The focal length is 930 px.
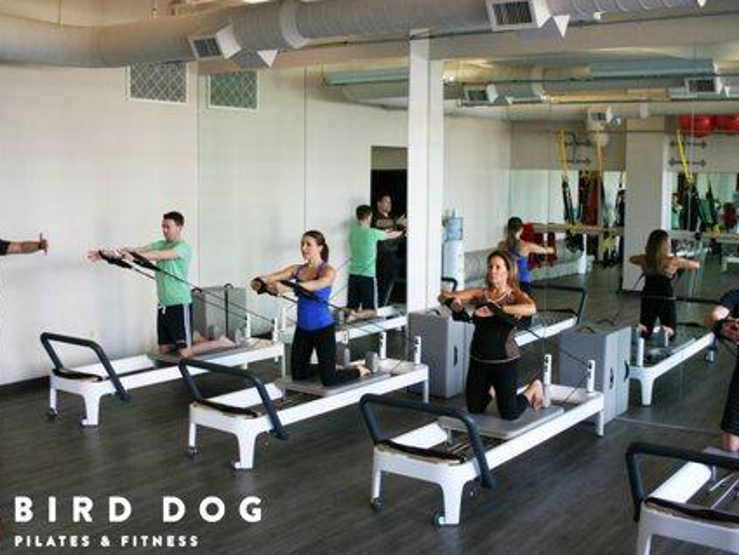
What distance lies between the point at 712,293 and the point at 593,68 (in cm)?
195

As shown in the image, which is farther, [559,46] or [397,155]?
[397,155]

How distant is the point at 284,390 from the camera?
5766mm

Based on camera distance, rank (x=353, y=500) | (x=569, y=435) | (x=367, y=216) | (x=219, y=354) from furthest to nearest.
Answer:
(x=367, y=216), (x=219, y=354), (x=569, y=435), (x=353, y=500)

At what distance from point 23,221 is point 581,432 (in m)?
4.26

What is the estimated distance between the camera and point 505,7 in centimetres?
472

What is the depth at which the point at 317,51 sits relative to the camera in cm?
766

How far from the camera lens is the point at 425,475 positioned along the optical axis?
4163mm

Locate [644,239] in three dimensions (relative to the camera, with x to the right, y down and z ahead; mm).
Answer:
(1773, -247, 5942)

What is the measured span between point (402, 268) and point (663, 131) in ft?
8.98

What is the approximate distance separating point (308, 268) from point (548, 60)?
2.59 metres

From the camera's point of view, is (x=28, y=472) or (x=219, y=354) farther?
(x=219, y=354)

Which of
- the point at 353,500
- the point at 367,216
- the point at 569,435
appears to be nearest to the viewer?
the point at 353,500

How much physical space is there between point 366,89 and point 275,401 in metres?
3.38

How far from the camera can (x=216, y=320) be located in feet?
24.9

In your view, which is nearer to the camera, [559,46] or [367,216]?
[559,46]

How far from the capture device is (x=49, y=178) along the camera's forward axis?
23.0 ft

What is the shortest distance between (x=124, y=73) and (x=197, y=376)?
8.25 ft

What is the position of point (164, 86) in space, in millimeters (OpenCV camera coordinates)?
(-1714, -1599, 7779)

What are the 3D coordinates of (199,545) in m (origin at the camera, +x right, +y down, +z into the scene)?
(-0.72, 1.13, 3.95)

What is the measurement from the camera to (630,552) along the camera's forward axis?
386 cm

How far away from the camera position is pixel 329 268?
222 inches

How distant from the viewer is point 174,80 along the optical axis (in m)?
7.87
